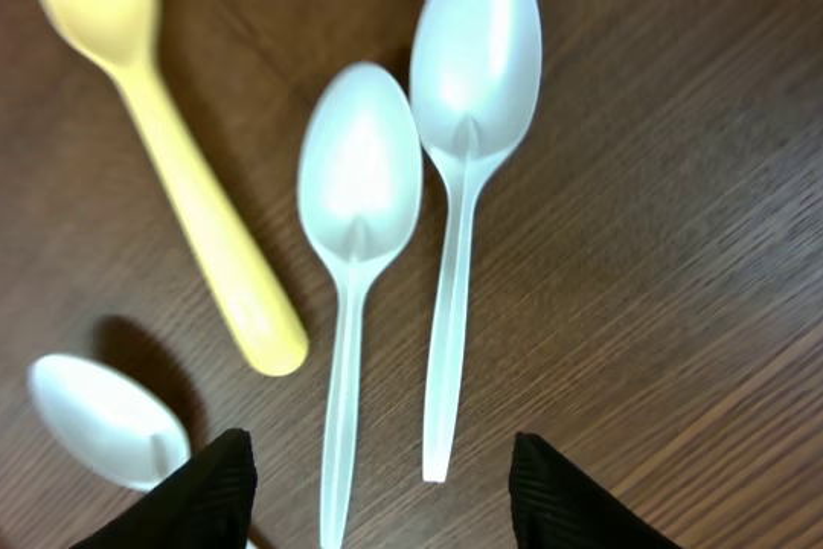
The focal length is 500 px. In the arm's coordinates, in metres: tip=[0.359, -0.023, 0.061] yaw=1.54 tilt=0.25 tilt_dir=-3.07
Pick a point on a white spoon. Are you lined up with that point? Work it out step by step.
White spoon: pixel (474, 69)
Going straight down, the gripper lands at: (387, 337)
Gap right in the picture ≈ 0.024 m
Gap up in the picture ≈ 0.085 m
Picture right, in the arm's axes = (cos(yaw), sin(yaw)) = (cos(1.54), sin(1.54)) = (0.031, 1.000)
Picture up, in the arm's axes = (-sin(yaw), cos(yaw)) = (-1.000, 0.031)
Move = gap right * picture right + gap up * picture up = 0.024 * (0.031, 1.000) + 0.085 * (-1.000, 0.031) = (-0.084, 0.027) m
New position = tip + move = (0.359, -0.023) + (-0.084, 0.027) = (0.275, 0.004) m
Distance to move = sqrt((-0.084)^2 + 0.027^2) = 0.088 m
Lined up (within 0.02 m)? 0.088 >= 0.02, so no
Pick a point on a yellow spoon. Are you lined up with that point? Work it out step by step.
Yellow spoon: pixel (105, 28)
Going straight down, the gripper lands at: (387, 337)
Gap right in the picture ≈ -0.084 m
Gap up in the picture ≈ 0.096 m
Picture right, in the arm's axes = (cos(yaw), sin(yaw)) = (cos(1.54), sin(1.54)) = (0.031, 1.000)
Picture up, in the arm's axes = (-sin(yaw), cos(yaw)) = (-1.000, 0.031)
Move = gap right * picture right + gap up * picture up = -0.084 * (0.031, 1.000) + 0.096 * (-1.000, 0.031) = (-0.099, -0.081) m
New position = tip + move = (0.359, -0.023) + (-0.099, -0.081) = (0.260, -0.104) m
Distance to move = sqrt((-0.099)^2 + (-0.081)^2) = 0.128 m
Lined up (within 0.02 m)? 0.128 >= 0.02, so no
